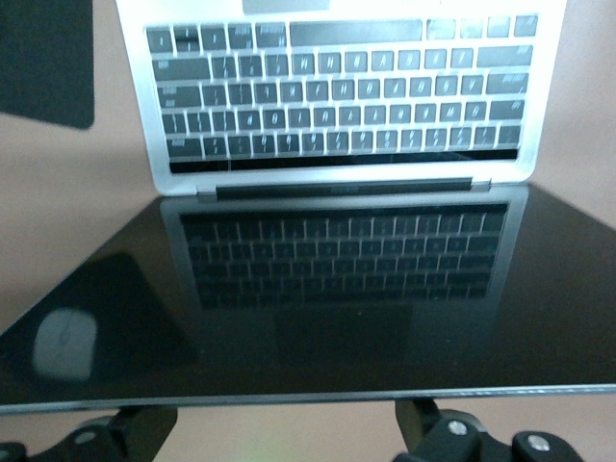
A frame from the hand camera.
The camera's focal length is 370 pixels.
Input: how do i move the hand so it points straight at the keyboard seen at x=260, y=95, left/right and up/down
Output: 27 millimetres left, 154 millimetres up
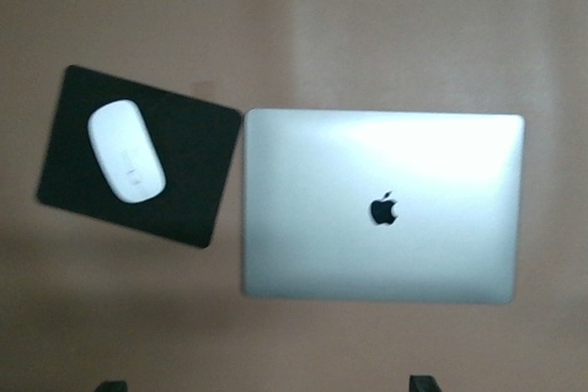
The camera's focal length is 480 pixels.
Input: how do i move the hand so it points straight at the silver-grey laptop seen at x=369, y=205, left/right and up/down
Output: 85 millimetres right, 33 millimetres up
